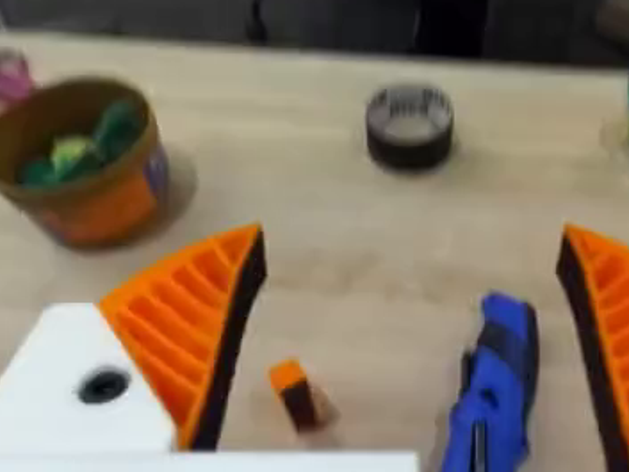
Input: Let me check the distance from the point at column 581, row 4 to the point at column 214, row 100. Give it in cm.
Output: 199.5 cm
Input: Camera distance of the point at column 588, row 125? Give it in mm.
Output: 645 mm
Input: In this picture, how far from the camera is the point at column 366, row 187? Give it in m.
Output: 0.623 m
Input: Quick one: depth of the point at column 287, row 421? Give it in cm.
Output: 49.7 cm
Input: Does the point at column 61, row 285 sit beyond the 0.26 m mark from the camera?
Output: Yes
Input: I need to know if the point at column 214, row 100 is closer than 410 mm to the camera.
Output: No
